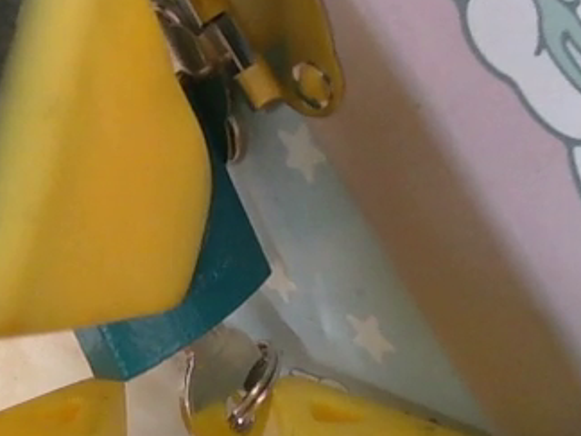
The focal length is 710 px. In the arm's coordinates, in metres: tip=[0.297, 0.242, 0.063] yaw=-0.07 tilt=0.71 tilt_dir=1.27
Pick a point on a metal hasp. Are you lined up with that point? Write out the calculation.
Metal hasp: pixel (250, 22)
Where the gripper would land if it went straight down: (186, 406)
Offset right in the picture ≈ 0.000 m
Offset up in the picture ≈ 0.043 m
Picture right, in the arm's axes = (cos(yaw), sin(yaw)) = (cos(-0.07), sin(-0.07)) = (0.998, -0.070)
Picture up, in the arm's axes = (-sin(yaw), cos(yaw)) = (0.070, 0.998)
Move = offset right × picture right + offset up × picture up = 0.000 × (0.998, -0.070) + 0.043 × (0.070, 0.998) = (0.003, 0.043) m
Goal = tip + move = (0.297, 0.242) + (0.003, 0.043) = (0.300, 0.285) m
Length of the move = √(0.003² + 0.043²) = 0.043 m
Lined up (within 0.02 m)? 0.043 ≥ 0.02, so no
